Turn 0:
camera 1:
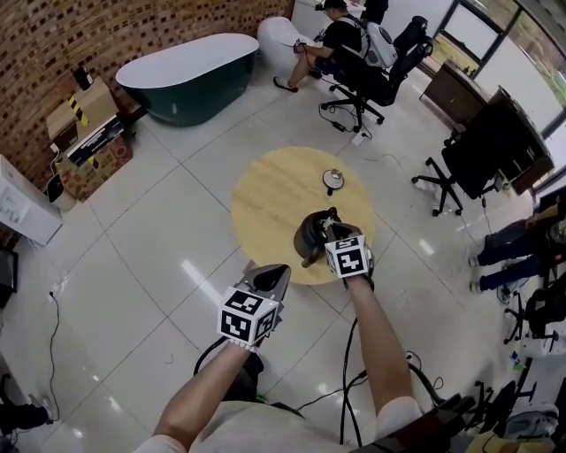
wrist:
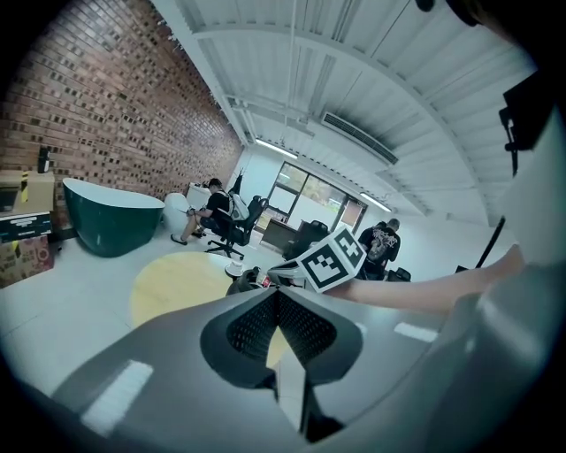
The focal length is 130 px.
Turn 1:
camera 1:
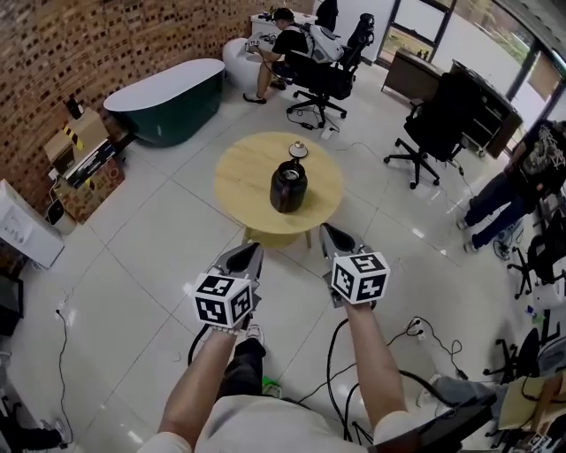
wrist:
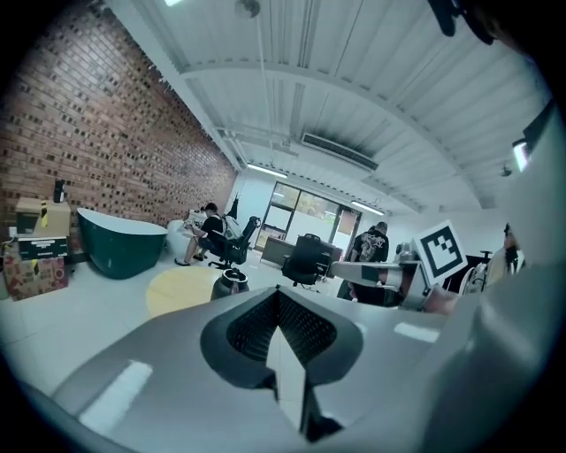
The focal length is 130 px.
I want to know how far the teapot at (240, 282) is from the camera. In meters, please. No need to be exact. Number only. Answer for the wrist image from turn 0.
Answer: 0.3
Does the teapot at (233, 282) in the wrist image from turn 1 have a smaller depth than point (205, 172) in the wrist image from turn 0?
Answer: yes
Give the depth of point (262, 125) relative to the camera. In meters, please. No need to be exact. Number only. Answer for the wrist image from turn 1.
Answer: 2.3
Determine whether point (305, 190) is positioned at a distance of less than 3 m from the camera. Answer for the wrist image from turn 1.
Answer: no
